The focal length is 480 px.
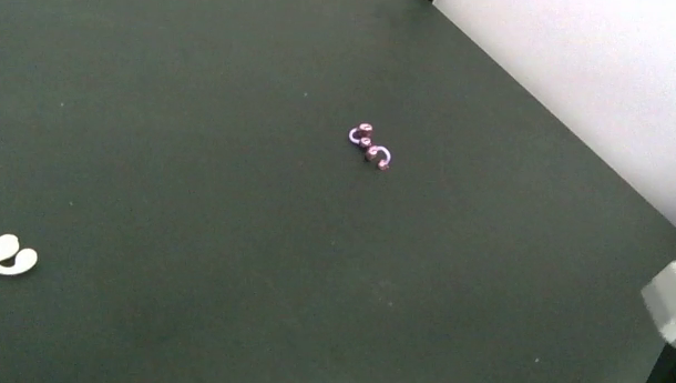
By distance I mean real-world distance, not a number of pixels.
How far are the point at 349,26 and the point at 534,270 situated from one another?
43.6 centimetres

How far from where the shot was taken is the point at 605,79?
2.325 feet

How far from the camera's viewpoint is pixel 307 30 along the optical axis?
664mm

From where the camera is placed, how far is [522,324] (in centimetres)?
44.2

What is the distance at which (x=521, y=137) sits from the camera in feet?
2.17

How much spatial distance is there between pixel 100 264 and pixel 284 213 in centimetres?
15.2

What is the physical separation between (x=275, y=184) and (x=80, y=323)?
0.20 metres

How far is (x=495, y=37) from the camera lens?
2.753ft

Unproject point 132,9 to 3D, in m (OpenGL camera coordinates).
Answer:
(-0.241, 0.214, -0.567)

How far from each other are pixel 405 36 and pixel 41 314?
614 millimetres

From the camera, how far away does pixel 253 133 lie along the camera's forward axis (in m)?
0.49

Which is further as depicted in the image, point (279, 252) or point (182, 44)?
point (182, 44)

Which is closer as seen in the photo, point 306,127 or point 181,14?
point 306,127

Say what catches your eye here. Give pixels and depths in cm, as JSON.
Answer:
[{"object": "purple earbuds", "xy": [369, 144], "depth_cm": 53.0}]

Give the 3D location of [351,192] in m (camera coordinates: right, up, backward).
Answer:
(0.014, -0.001, -0.484)

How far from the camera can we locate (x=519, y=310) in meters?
0.45

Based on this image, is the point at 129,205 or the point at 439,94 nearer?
the point at 129,205

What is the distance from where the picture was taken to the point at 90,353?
1.033ft
